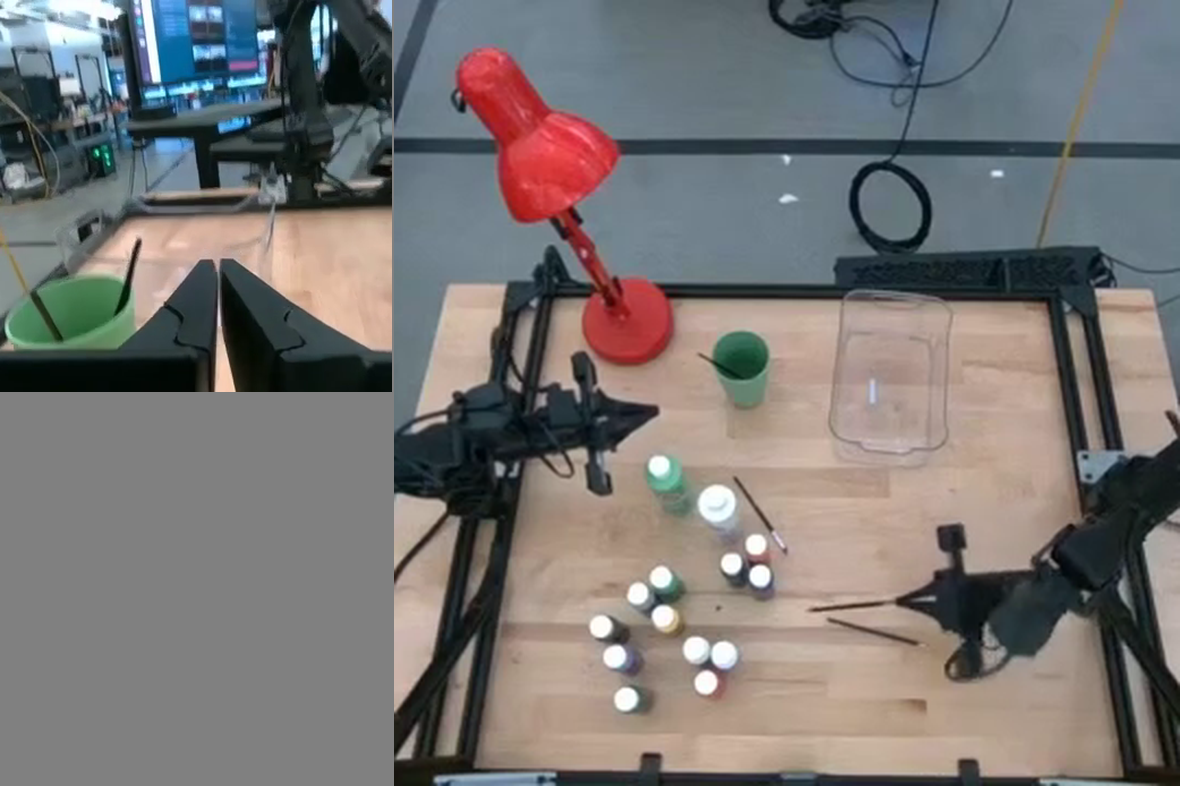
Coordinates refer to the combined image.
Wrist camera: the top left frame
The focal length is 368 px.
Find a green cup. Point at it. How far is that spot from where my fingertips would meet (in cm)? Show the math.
Where the fingertips would meet: at (213, 271), depth ≈ 11.0 cm
Green cup: at (73, 317), depth ≈ 28.5 cm
Forward = object depth - fingertip depth = 28.5 - 11.0 = 17.5 cm
Right of the fingertips ≈ -9.3 cm
Down from the fingertips ≈ 6.7 cm
Straight-line distance = √(forward² + right² + down²) = √(17.5² + (-9.3)² + 6.7²) = 20.9 cm
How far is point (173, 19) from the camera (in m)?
1.22
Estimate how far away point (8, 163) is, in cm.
458.5
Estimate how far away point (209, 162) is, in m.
1.20
